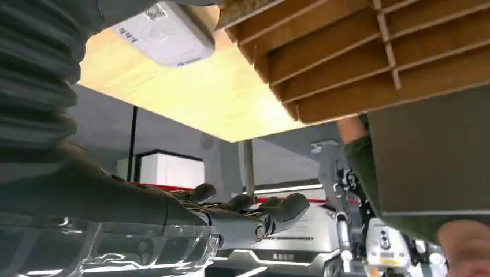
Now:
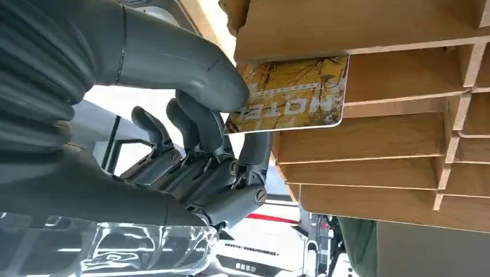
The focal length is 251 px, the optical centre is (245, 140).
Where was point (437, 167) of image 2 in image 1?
[386, 49]
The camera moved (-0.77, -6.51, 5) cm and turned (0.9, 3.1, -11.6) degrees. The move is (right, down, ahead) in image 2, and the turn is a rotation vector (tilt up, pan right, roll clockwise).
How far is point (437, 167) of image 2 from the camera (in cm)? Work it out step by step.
Same point in image 1: (386, 49)
Lens distortion: small
Corrected for the turn = (386, 49) rotated by (-0.9, -3.1, 11.6) degrees = (382, 84)
Shift in y = 84 - 167 = -83 px
Pixels from centre = 84 - 140 = -56 px
Depth = (focal length * move down - pixels from centre * move ahead) / shift = (251 * (-6.51) - (-56) * 5) / (-83) = (-1634.01 - (-280)) / (-83) = -1354.01 / (-83) = 16.3 cm
